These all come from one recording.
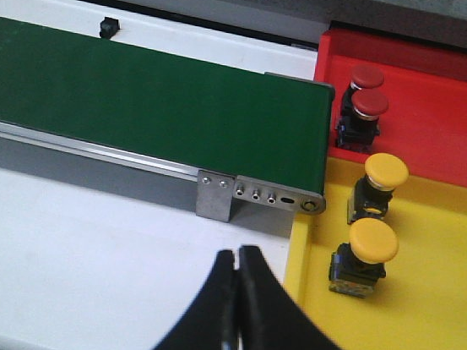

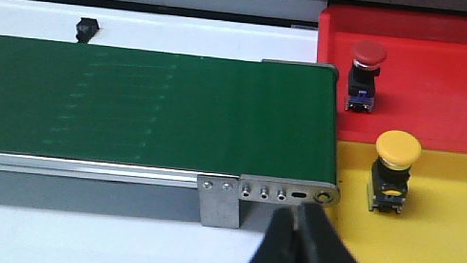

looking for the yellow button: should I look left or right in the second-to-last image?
Right.
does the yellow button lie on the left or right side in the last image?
Right.
